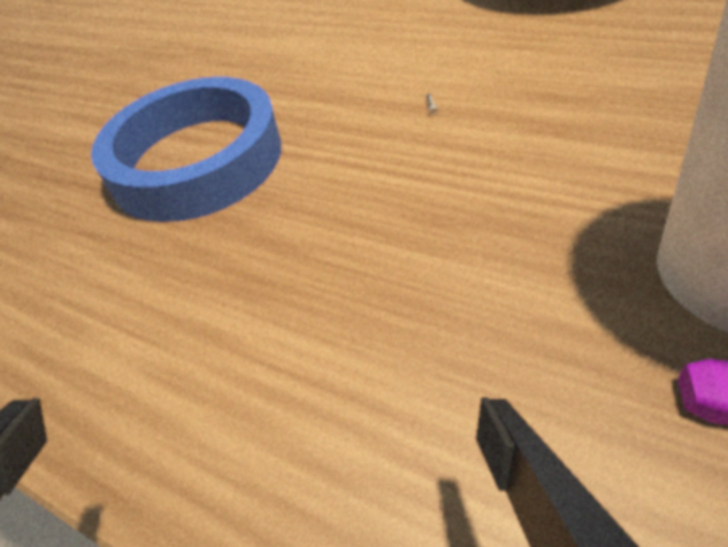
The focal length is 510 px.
(1) How far away does the surface at <620, 29> sit from the point where this was shot? Use a full sentence.
Solution: The surface at <620, 29> appears at a camera distance of 31.3 centimetres.
(2) What is the distance between the camera and the bolt @ <433, 107>? Use a full sentence.
Solution: In camera coordinates, the bolt @ <433, 107> has a depth of 27.4 centimetres.
(3) In this picture, how far from the camera is the surface at <242, 57>? Use a full sentence.
Solution: Seen from the camera, the surface at <242, 57> lies at a depth of 35.0 centimetres.
(4) So how far away from us is the surface at <37, 217> in this picture? Use a full sentence.
Solution: As far as I can tell, the surface at <37, 217> is 26.0 centimetres from the camera.
(5) Camera-to-surface at <493, 99> range? Use a full sentence.
Solution: From the viewpoint of this photo, the surface at <493, 99> is 28.2 centimetres away.
